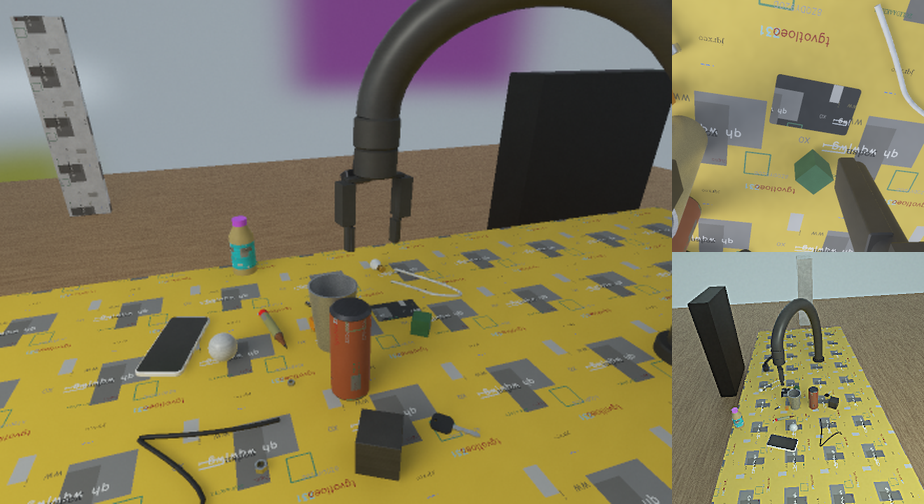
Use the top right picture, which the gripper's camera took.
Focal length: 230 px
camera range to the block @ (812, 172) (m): 0.237
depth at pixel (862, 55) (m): 0.213
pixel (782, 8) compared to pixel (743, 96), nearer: pixel (782, 8)
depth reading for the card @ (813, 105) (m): 0.233
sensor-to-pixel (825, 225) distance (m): 0.317
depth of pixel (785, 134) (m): 0.248
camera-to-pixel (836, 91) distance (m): 0.227
